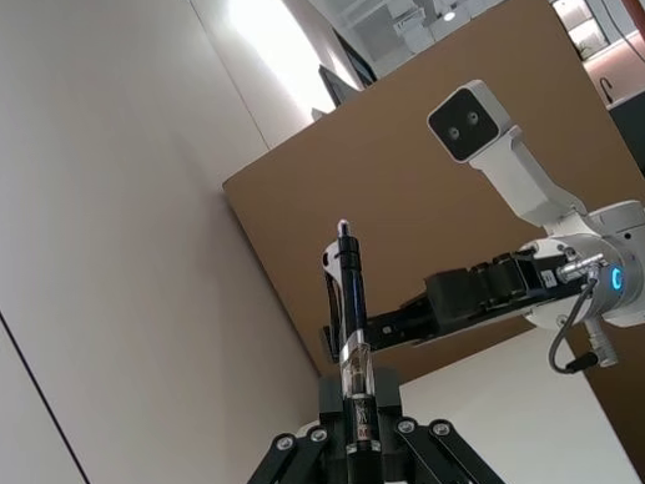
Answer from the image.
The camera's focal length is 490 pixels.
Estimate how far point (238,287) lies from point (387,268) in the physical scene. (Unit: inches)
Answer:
Best guess: 8.3 in.
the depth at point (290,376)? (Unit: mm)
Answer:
About 711 mm.
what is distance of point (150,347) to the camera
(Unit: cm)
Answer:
It's 50.1 cm away.
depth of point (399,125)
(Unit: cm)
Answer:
67.4 cm.
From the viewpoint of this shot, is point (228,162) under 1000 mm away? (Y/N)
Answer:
Y
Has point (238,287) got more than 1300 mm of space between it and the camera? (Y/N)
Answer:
N
